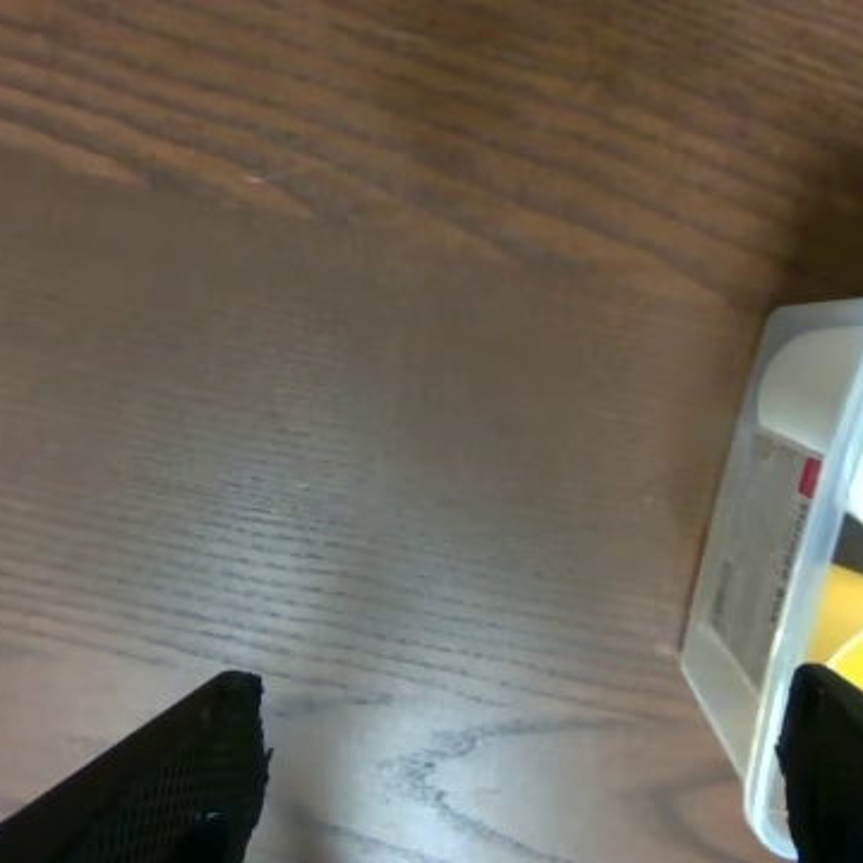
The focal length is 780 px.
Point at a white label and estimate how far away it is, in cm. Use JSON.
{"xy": [753, 540], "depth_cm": 27.7}
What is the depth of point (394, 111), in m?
0.278
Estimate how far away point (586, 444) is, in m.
0.312
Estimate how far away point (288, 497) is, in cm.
29.9
